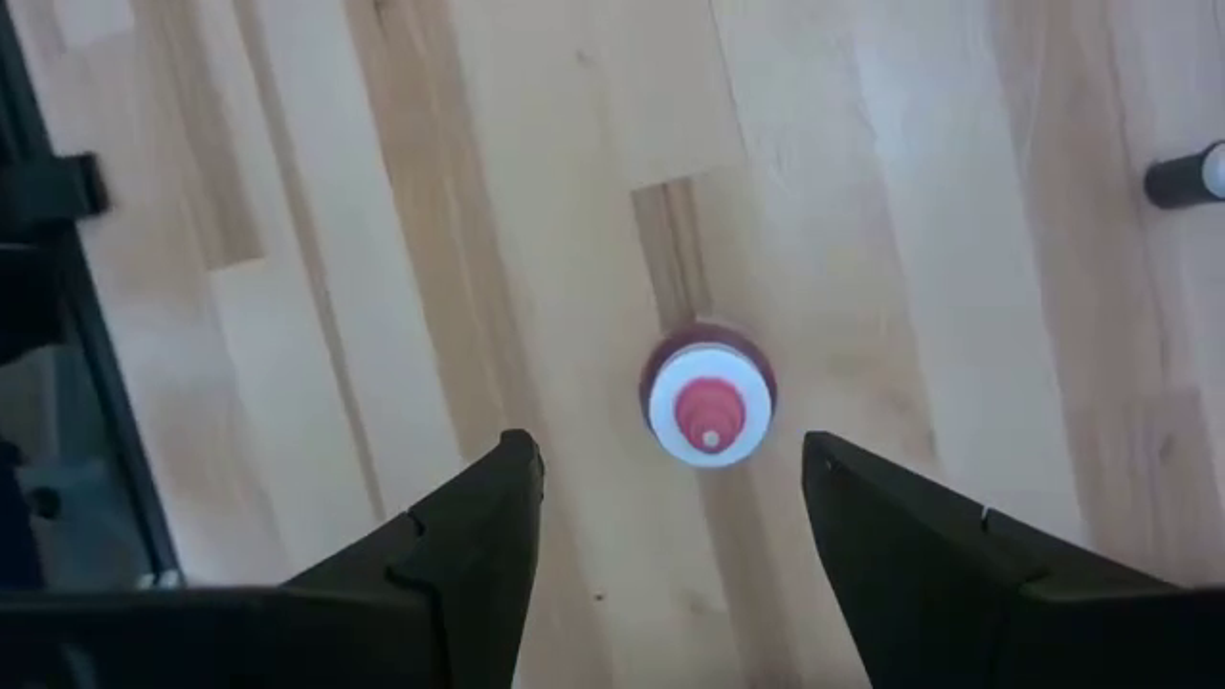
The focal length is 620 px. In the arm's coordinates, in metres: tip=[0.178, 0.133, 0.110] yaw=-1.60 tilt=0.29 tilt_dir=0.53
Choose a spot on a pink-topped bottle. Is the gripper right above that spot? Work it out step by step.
Pink-topped bottle: pixel (712, 406)
Going straight down, the gripper lands at: (682, 417)
Error right in the image ≈ 0.007 m
Error up in the image ≈ 0.002 m
Image right, in the arm's axes = (cos(yaw), sin(yaw)) = (cos(-1.60), sin(-1.60)) = (-0.029, -1.000)
Image up, in the arm's axes = (-sin(yaw), cos(yaw)) = (1.000, -0.029)
Move = error right × image right + error up × image up = 0.007 × (-0.029, -1.000) + 0.002 × (1.000, -0.029) = (0.002, -0.007) m
Goal = tip + move = (0.178, 0.133) + (0.002, -0.007) = (0.180, 0.126) m
Length of the move = √(0.002² + (-0.007)²) = 0.007 m
Lined up (within 0.02 m)? 0.007 < 0.02, so yes
